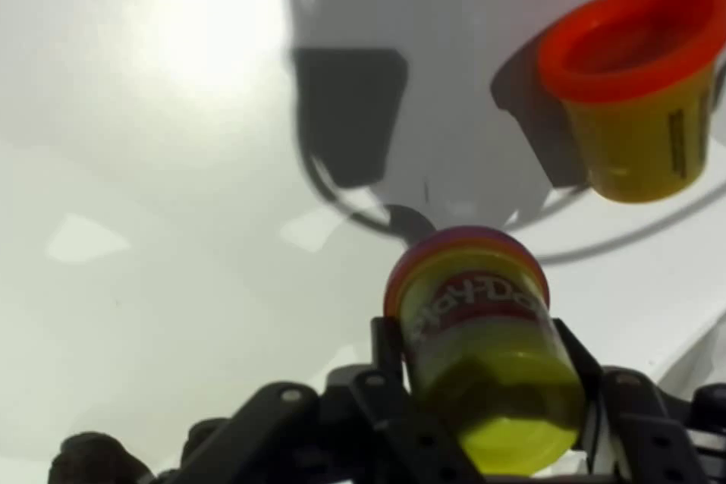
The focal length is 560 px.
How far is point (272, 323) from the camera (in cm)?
25.5
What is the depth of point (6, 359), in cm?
25.2
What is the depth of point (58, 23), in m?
0.17
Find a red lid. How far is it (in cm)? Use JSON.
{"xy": [626, 46], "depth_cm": 17.5}
